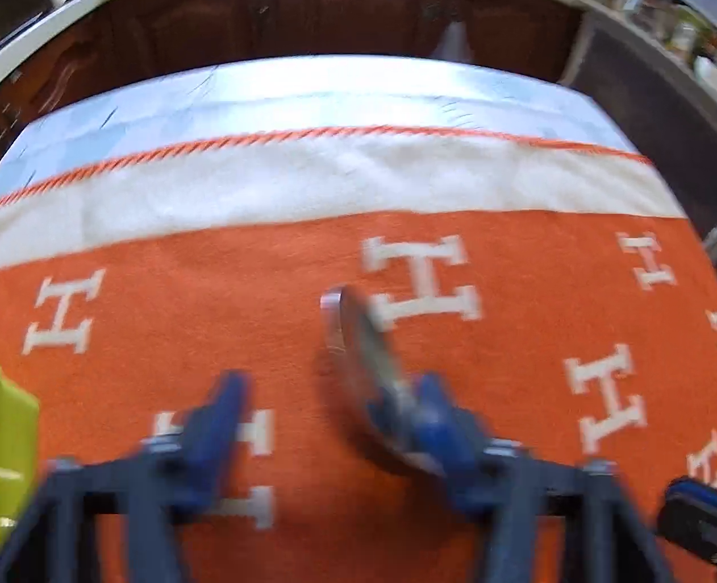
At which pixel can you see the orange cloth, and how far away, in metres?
[216,303], 0.135 metres

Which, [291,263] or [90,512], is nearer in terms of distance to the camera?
[90,512]

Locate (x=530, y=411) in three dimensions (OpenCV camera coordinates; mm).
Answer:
(70, 48, 123)

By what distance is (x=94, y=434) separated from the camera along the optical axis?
0.101 metres

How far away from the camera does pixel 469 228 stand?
16.6 cm

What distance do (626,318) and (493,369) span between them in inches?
3.79

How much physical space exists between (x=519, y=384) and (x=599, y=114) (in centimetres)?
35.5

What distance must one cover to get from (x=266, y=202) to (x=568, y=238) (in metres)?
0.166

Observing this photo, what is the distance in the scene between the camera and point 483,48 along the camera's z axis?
65.2 centimetres

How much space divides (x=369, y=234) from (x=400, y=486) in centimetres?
10.6

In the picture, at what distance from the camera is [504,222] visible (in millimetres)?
171

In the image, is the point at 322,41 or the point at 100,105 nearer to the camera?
the point at 100,105

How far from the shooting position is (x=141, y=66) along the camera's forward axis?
547 mm

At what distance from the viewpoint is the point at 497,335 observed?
5.45 inches

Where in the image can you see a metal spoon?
(358,343)

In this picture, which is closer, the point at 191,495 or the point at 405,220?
the point at 191,495

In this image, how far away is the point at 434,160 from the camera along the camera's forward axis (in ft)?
0.624

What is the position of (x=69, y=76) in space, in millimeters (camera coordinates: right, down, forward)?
(-477, -369, 350)

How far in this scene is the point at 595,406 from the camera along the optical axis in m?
0.124
